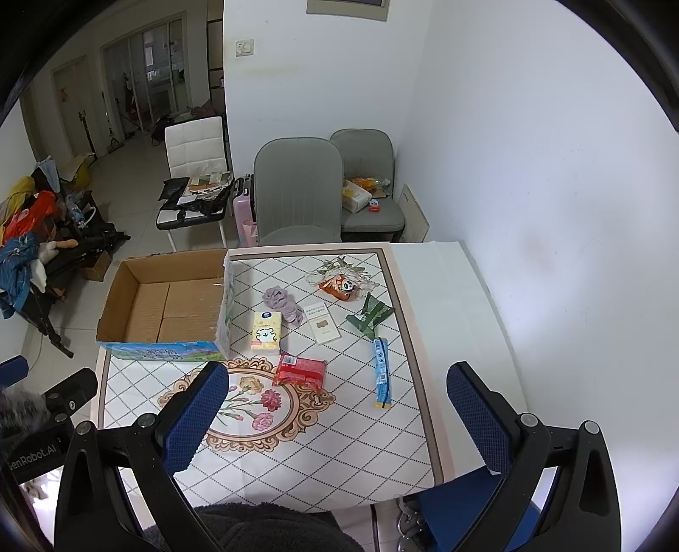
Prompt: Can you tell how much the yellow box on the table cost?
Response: No, I can't tell its price from the photo.

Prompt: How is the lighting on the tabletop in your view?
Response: Bright and fairly even

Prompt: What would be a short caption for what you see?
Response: Assorted small items on a patterned tabletop

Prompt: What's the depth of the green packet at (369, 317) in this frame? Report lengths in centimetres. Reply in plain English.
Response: It's about 59.1 centimeters away.

